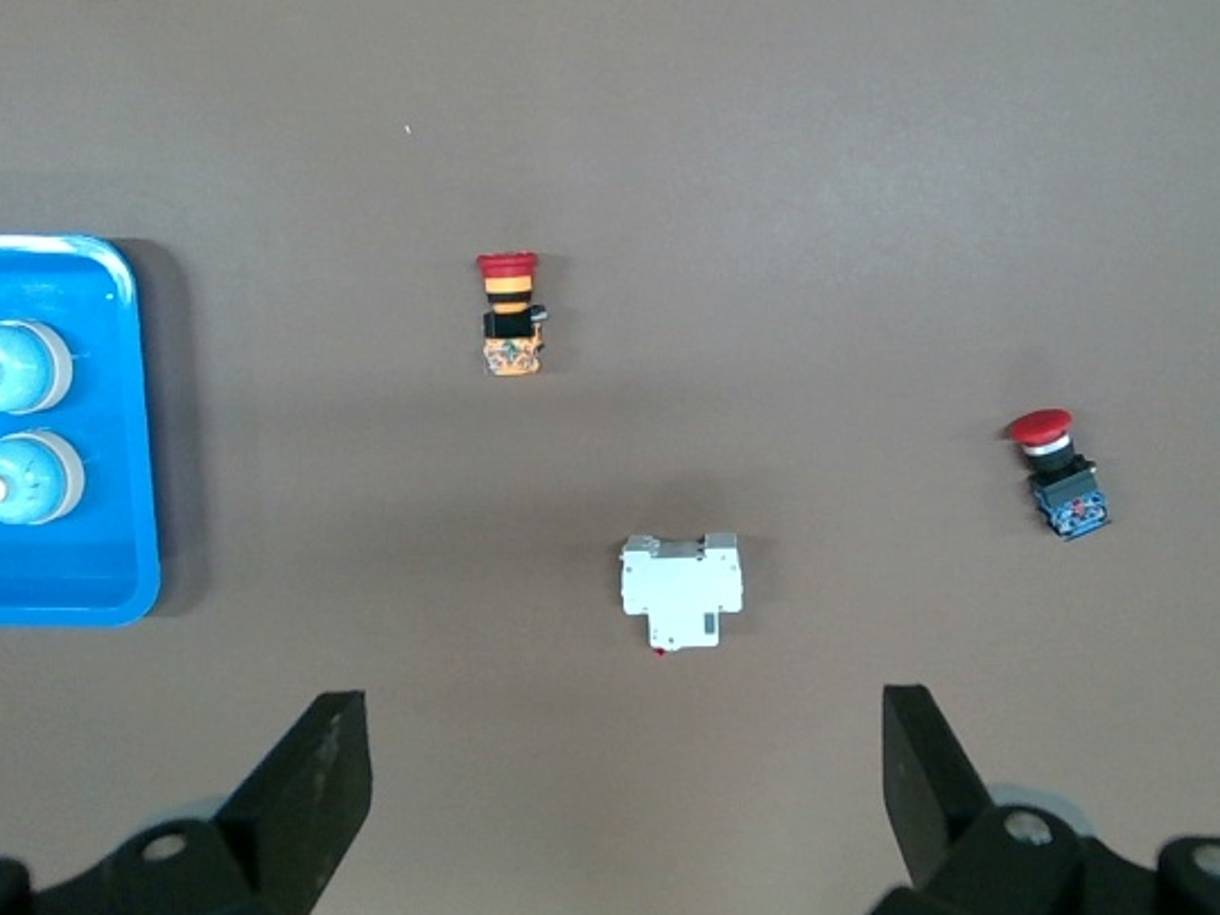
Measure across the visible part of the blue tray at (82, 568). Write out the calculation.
True size ≈ 26.2 cm
Edge pixels: (57, 236), (57, 624)
Size in pixels = 624 - 236 = 388 px
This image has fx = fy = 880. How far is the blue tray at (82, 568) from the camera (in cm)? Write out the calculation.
Depth = focal length × true size / size in pixels = 880 × 26.2 / 388 = 59.4 cm
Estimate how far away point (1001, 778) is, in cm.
60.5
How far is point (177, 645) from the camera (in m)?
0.622
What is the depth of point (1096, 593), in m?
0.586
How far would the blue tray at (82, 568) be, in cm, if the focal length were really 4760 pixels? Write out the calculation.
Depth = focal length × true size / size in pixels = 4760 × 26.2 / 388 = 321.4 cm
